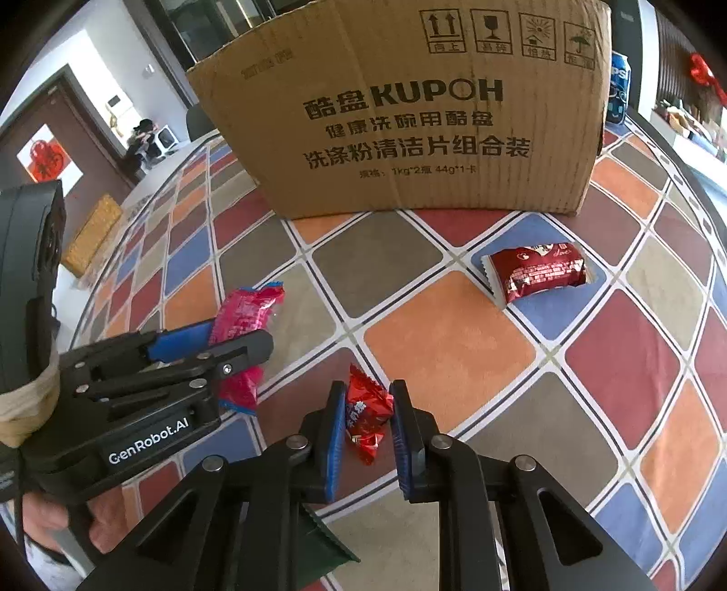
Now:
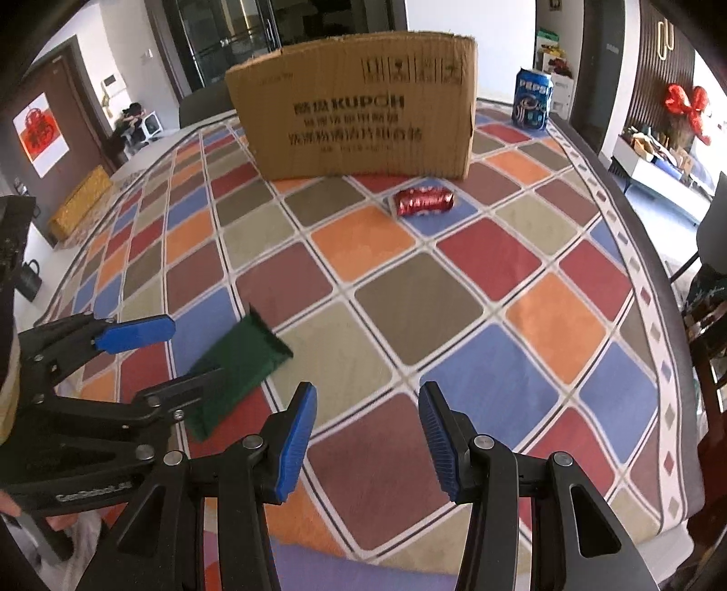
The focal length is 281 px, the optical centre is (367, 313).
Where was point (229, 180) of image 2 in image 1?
[235, 217]
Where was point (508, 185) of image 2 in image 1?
[627, 222]
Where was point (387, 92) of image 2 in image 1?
[472, 73]
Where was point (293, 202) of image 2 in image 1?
[328, 263]
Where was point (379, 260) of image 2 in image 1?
[484, 395]
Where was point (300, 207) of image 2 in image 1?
[341, 271]
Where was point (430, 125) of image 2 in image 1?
[542, 134]
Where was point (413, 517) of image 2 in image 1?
out of view
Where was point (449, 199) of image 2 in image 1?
[579, 267]
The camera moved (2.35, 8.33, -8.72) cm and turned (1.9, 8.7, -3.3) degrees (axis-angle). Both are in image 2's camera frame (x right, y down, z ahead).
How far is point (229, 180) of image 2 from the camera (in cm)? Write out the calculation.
Same point in image 1: (235, 217)
Lens distortion: too large to triangulate
Depth by eye ~ 32.2 cm
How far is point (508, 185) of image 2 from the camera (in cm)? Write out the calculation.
Same point in image 1: (627, 222)
Lens distortion: too large to triangulate
Depth by eye ~ 24.7 cm
